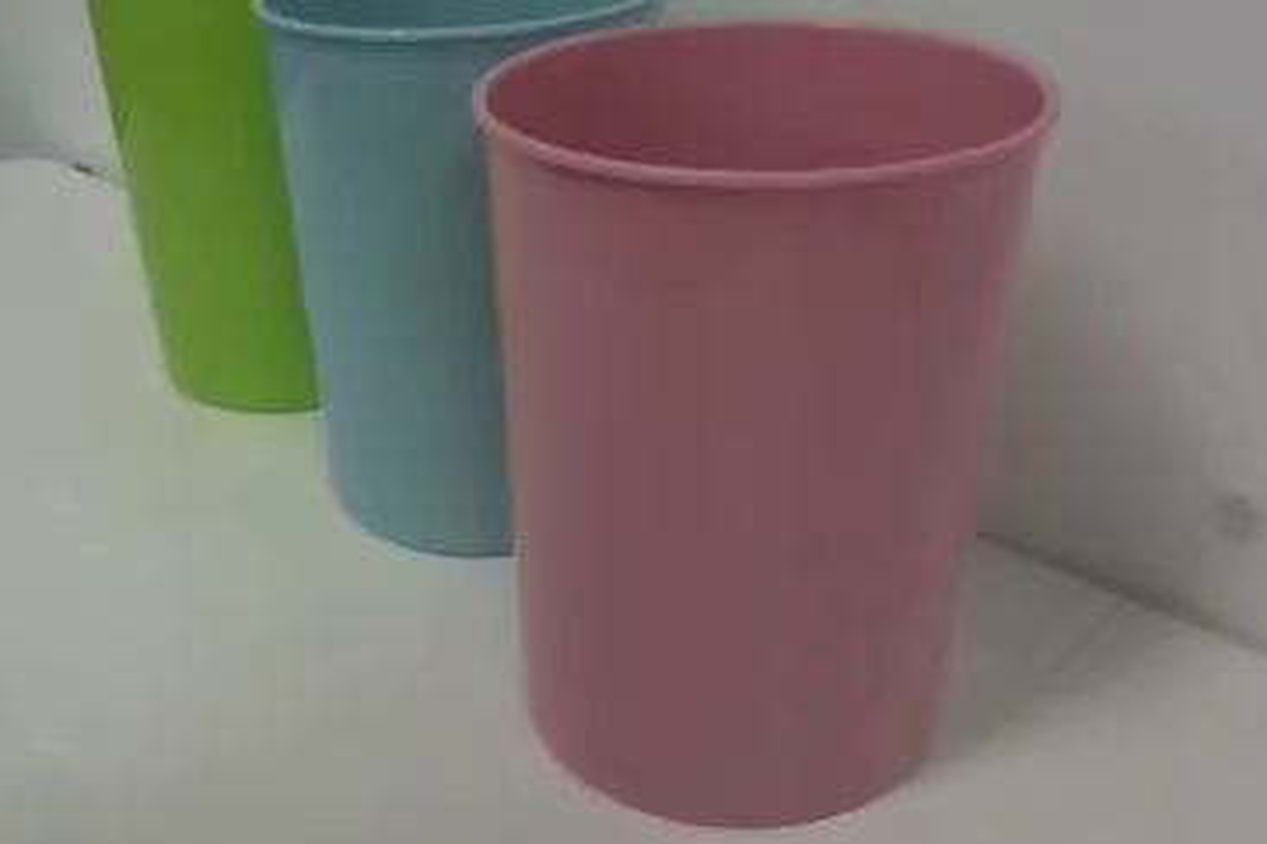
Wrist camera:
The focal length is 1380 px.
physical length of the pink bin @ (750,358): 266 millimetres
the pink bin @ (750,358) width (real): 140 millimetres
